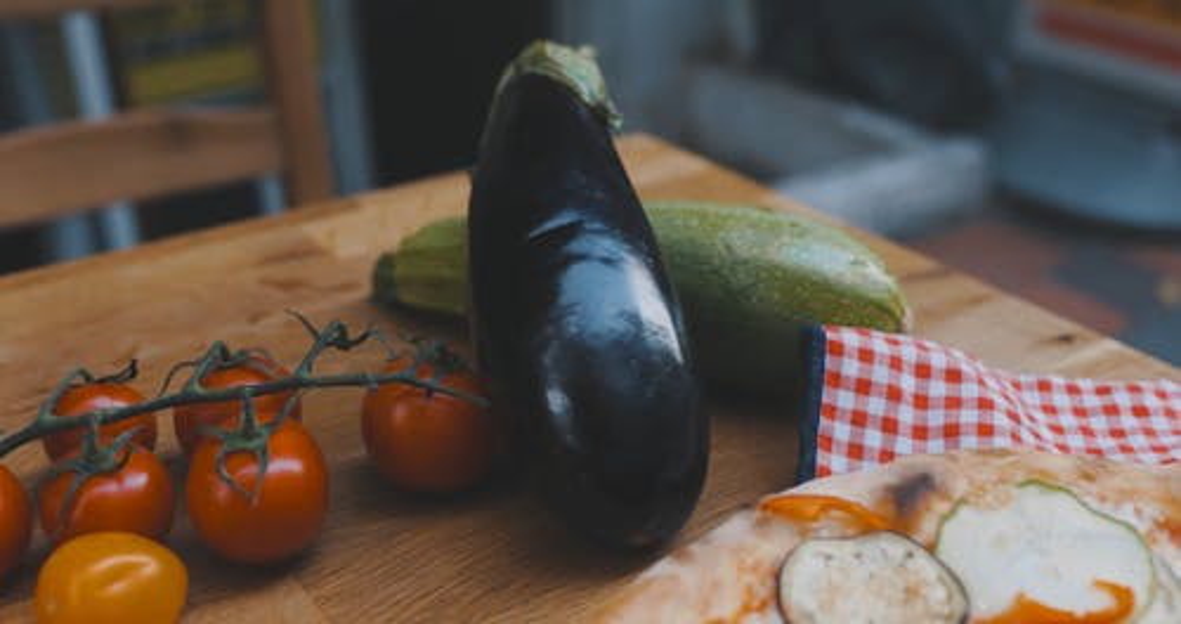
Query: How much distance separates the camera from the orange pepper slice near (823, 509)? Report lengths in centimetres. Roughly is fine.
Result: 54
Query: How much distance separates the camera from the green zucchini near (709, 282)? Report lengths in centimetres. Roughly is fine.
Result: 63
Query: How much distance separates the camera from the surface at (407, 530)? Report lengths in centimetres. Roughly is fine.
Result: 58
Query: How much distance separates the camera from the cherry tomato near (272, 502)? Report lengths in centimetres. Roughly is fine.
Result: 54
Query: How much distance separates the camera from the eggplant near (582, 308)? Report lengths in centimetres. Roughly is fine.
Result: 55
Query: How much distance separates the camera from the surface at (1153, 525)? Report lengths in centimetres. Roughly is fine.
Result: 54
